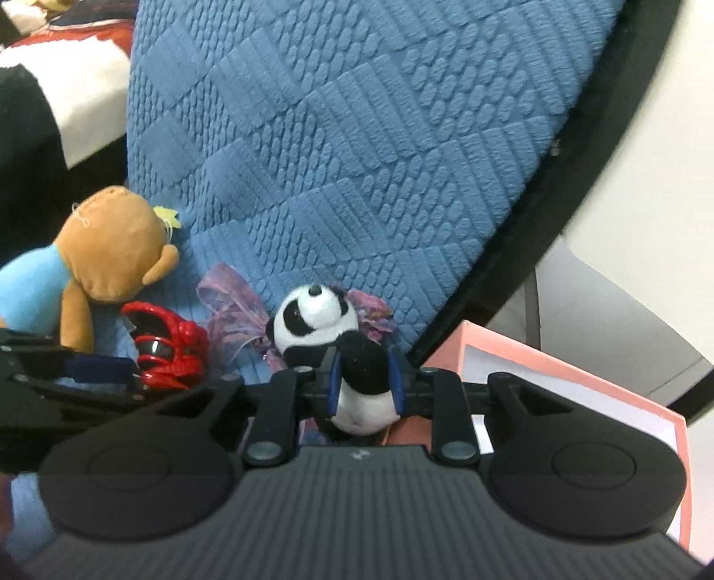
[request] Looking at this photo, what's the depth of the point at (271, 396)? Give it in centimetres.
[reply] It's about 7.7 centimetres away.
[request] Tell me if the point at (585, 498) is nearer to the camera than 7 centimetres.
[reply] Yes
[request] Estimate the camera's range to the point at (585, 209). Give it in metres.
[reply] Maybe 0.136 metres.
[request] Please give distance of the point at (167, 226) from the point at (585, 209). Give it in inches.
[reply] Just about 11.8 inches.
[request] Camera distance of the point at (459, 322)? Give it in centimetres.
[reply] 19.2 centimetres or so.
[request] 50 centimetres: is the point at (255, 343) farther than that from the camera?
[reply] No
